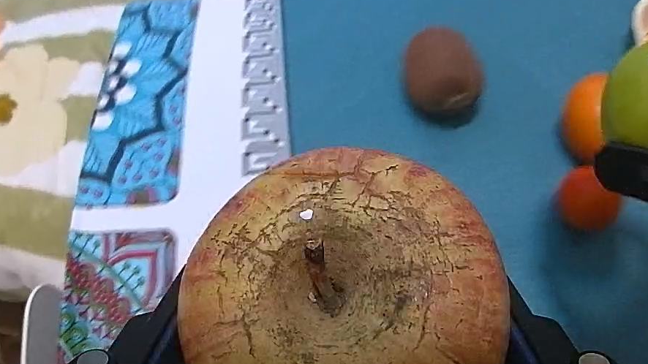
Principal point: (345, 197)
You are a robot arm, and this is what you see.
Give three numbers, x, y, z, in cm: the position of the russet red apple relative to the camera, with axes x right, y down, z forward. (0.0, 2.4, 7.2)
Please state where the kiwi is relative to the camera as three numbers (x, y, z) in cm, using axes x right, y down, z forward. (5.6, -4.9, 25.1)
